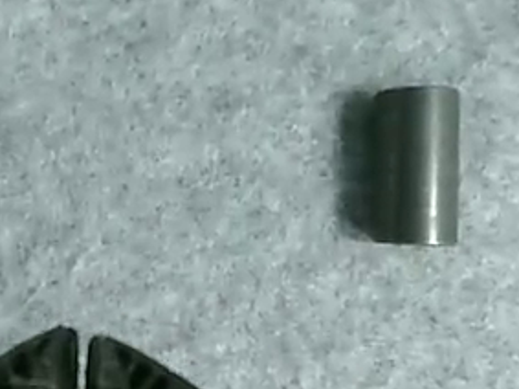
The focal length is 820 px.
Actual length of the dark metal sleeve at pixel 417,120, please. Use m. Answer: 0.033 m
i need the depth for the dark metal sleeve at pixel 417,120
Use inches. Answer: 6.9 in
